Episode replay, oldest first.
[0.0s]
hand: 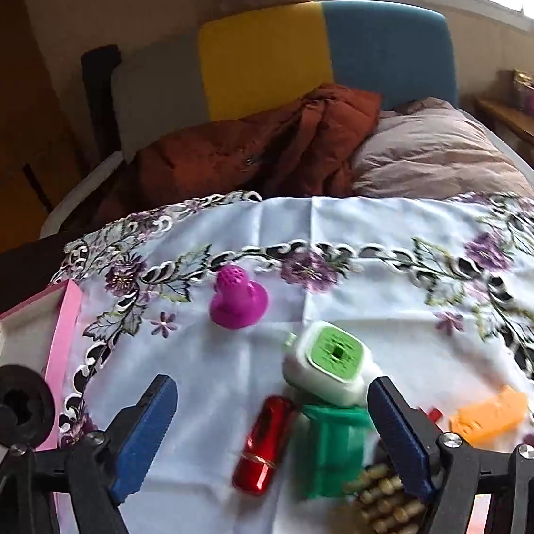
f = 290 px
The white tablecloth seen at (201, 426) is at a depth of 20.6cm.
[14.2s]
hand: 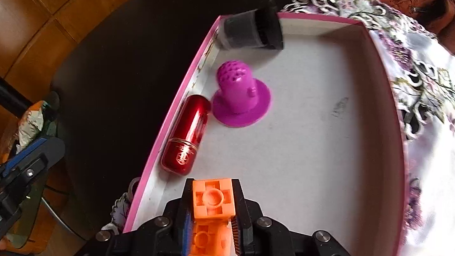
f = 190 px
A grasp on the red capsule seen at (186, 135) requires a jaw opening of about 2.6cm.
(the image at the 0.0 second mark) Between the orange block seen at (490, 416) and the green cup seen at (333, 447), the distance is 11.7cm.
